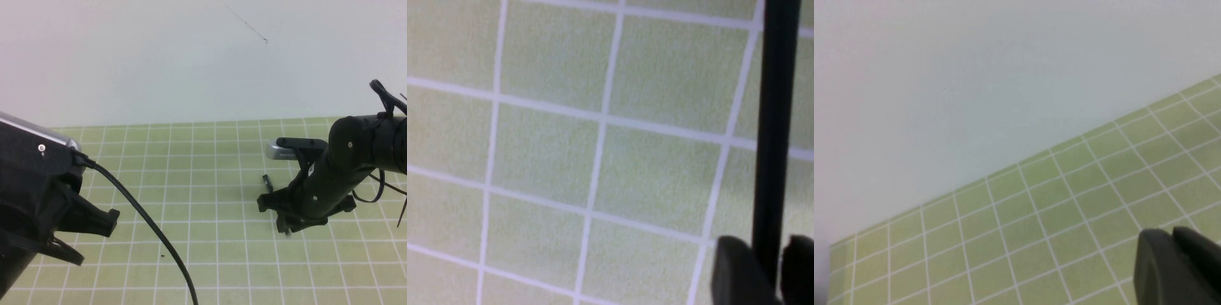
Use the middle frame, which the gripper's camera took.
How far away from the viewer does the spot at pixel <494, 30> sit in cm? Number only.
16.0
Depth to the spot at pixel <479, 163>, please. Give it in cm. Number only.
17.5
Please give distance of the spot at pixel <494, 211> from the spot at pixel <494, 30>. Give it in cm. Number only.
8.0
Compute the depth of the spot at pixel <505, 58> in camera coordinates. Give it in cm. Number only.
16.2
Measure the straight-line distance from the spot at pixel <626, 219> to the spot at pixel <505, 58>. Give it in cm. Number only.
8.5
